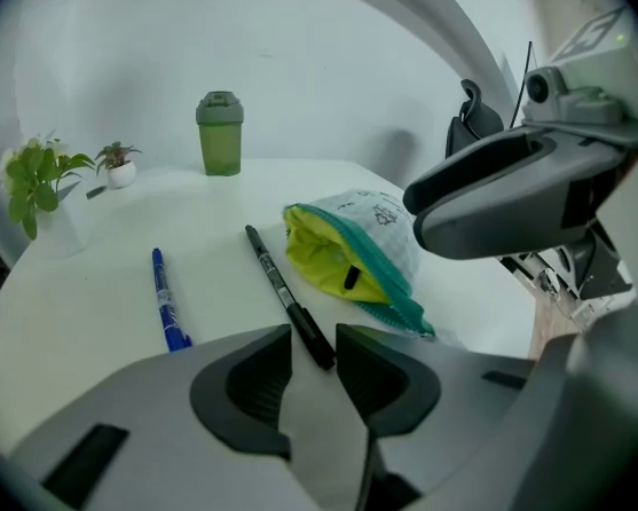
**Question:** What's the distance to pixel column 356, row 196 from the camera position? No need to be exact.
**Answer:** Approx. 0.17 metres.

**Question:** With pixel column 459, row 140 as zero, what's the depth of pixel column 395, row 151? No need to be exact.
**Answer:** Approx. 0.31 metres.

**Question:** Find the distance between pixel column 400, row 331 and the camera. No need to be exact.
**Answer:** Approx. 0.13 metres.

**Question:** Which one is deeper in the image, pixel column 316, row 173 or pixel column 219, row 194?
**Answer:** Pixel column 316, row 173.

**Question:** At what distance from the camera does pixel column 347, row 148 appear? No need to be exact.
**Answer:** Approx. 0.57 metres.

**Question:** What's the spatial distance between pixel column 219, row 194 and pixel column 356, row 196? No need to be exact.
**Answer:** Approx. 0.21 metres.

**Question:** What's the distance between pixel column 395, row 151 and pixel column 316, row 173? No need to be exact.
**Answer:** Approx. 0.53 metres.

